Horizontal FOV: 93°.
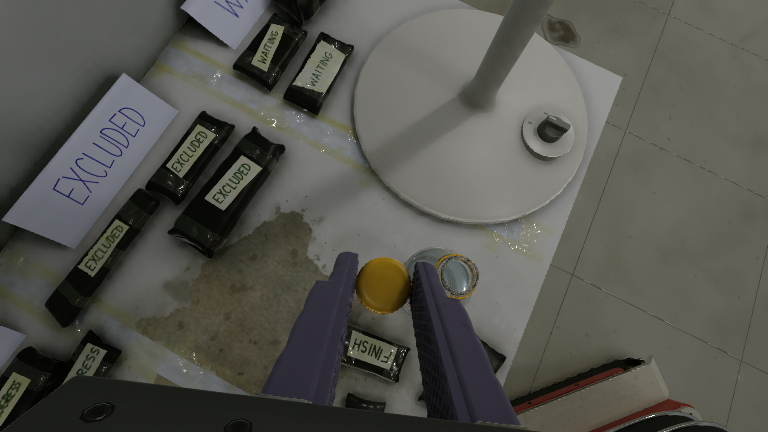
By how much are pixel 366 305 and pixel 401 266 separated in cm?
2.8

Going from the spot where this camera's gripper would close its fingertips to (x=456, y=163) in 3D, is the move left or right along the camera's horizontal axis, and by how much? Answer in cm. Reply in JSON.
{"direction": "right", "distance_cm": 9.2}

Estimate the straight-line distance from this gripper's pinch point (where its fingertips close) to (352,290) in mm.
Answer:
46

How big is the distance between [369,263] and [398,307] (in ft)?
0.093

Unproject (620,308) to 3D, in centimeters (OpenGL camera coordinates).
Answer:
(79.1, -30.9, -121.8)

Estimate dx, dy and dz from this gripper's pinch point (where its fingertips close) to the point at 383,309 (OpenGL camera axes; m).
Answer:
(-0.001, -0.015, 0.011)

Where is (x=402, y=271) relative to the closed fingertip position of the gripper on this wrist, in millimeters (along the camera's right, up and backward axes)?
(10, 4, 5)

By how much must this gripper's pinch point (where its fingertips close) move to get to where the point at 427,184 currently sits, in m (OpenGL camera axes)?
(0.055, 0.075, -0.258)

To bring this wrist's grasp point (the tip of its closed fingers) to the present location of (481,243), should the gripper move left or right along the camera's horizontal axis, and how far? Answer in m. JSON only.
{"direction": "right", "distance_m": 0.125}

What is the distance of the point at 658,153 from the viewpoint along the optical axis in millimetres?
1369

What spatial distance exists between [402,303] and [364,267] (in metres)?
0.028

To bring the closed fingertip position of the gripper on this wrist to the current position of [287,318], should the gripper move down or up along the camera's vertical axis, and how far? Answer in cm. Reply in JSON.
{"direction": "down", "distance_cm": 8.7}

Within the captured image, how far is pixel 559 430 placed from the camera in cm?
97.2

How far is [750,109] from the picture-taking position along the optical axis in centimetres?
144.3

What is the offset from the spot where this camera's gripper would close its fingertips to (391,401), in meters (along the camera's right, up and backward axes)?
(0.008, -0.178, -0.212)

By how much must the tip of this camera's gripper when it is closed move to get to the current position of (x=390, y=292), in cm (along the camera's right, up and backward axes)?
(0.3, -0.7, 0.8)

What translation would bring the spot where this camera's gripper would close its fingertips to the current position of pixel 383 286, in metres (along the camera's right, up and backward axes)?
(-0.001, -0.004, 0.008)

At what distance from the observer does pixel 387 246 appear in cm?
46.1

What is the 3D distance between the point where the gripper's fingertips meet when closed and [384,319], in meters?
0.251

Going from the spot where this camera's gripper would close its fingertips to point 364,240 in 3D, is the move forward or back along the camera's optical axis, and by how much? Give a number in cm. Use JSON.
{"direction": "forward", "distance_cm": 25.5}
